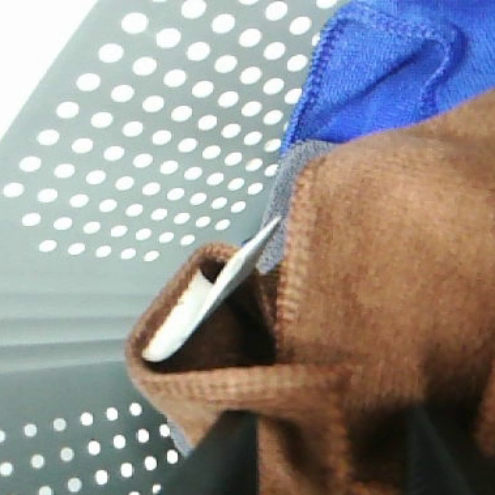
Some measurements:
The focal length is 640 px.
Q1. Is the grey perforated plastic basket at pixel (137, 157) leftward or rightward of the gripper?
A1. Left

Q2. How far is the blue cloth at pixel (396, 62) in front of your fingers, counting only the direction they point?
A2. ~10.0 centimetres

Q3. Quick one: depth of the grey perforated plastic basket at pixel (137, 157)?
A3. ~20.1 centimetres

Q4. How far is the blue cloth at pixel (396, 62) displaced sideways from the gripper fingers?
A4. Right: 2.2 centimetres

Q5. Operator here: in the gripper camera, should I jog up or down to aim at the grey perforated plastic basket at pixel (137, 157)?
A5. Up

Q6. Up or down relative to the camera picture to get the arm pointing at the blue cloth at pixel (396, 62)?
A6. Up

